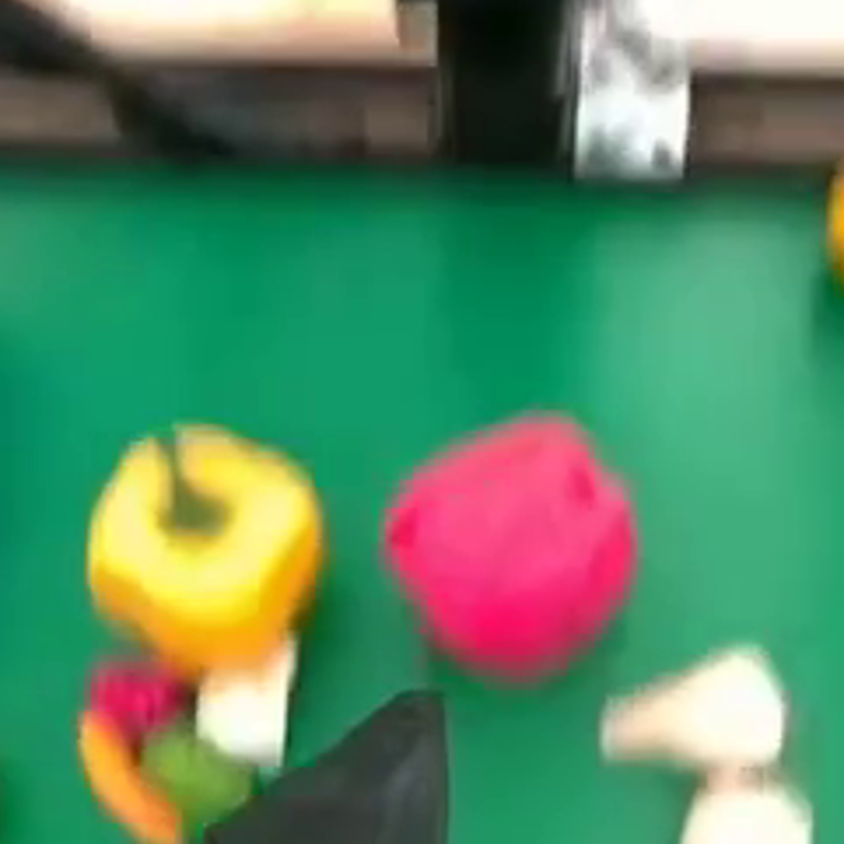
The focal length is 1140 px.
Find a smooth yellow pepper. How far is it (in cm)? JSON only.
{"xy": [201, 586], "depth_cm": 37.2}
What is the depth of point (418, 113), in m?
0.544
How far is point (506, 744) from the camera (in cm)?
43.0
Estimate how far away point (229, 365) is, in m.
0.503
